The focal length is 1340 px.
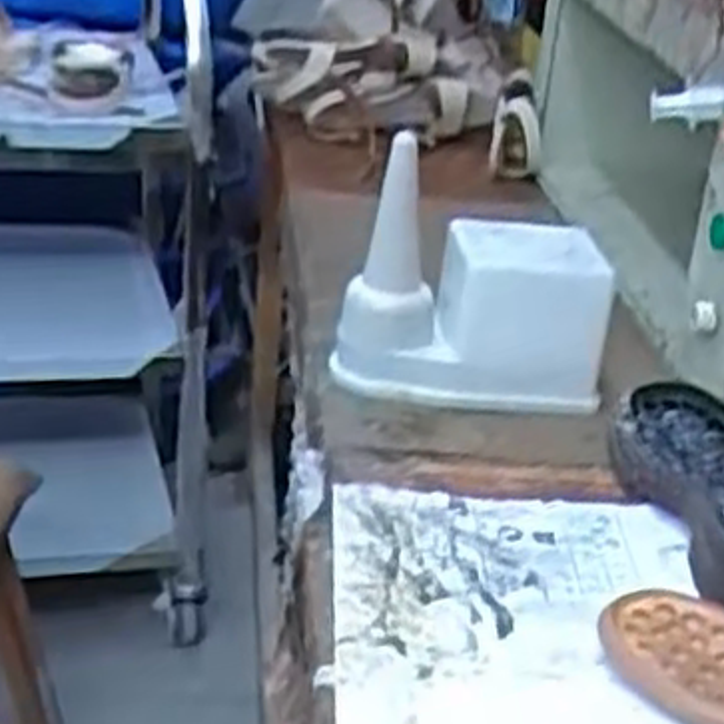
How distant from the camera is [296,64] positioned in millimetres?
1592

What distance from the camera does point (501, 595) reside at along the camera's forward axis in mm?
777

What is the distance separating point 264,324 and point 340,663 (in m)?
1.51

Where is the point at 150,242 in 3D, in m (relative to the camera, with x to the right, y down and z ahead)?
(-0.310, -0.174, 2.018)

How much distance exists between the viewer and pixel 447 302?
1.00 metres

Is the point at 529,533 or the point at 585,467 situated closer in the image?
the point at 529,533

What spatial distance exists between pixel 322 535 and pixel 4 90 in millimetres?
941

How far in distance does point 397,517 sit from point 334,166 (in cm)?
75.7

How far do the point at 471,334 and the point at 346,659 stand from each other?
1.165ft

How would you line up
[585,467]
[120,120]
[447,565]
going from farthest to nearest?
[120,120] > [585,467] > [447,565]

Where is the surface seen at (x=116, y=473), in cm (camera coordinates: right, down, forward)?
(-32.9, 15.2, 181.9)

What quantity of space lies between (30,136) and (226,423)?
0.86 meters

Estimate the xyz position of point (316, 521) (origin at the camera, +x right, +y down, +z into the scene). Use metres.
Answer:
(-0.028, 0.100, 0.834)

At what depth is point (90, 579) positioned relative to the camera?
5.734ft

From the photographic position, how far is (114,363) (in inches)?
62.57

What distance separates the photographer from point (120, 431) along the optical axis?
80.60 inches

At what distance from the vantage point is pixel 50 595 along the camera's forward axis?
5.757ft

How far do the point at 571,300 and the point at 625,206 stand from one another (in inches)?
19.80

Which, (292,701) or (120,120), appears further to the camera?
(120,120)

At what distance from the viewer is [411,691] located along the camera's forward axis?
682 millimetres

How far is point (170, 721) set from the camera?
66.42 inches

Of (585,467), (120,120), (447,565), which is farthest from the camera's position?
(120,120)

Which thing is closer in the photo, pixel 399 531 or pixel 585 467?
pixel 399 531
